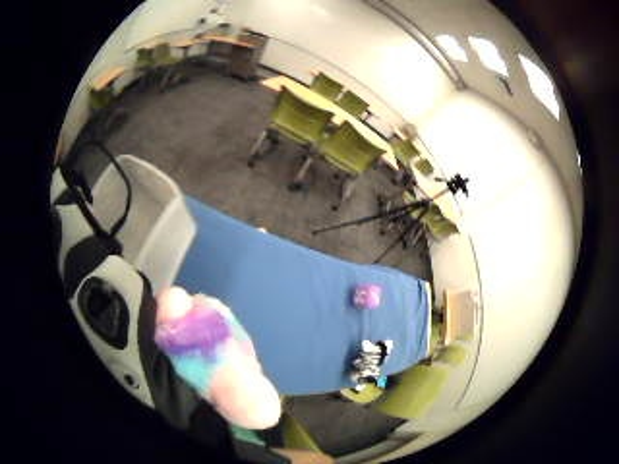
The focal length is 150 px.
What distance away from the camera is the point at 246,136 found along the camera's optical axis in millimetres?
1355

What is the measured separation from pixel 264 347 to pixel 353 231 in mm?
1289

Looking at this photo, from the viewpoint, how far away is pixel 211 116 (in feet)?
4.119

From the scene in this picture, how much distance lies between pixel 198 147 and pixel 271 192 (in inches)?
34.37

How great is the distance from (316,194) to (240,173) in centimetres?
73.2

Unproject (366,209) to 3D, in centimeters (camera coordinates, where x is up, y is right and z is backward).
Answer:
(16.1, 61.6, -165.9)

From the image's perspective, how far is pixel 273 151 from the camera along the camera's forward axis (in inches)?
56.56

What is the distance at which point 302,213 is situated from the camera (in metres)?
1.265

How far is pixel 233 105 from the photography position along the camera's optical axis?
1512 millimetres

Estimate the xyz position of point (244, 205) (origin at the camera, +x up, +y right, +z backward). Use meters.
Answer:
(0.134, -0.533, -1.051)

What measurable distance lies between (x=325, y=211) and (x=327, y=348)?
1.167 m

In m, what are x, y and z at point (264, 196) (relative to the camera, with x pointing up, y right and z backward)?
(0.226, -0.417, -1.166)

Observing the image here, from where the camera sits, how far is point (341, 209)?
4.875 feet

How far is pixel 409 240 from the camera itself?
1755 mm

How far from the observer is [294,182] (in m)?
1.331

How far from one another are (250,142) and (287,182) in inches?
25.18

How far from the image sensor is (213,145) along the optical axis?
1.122m

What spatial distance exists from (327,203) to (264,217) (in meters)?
0.646
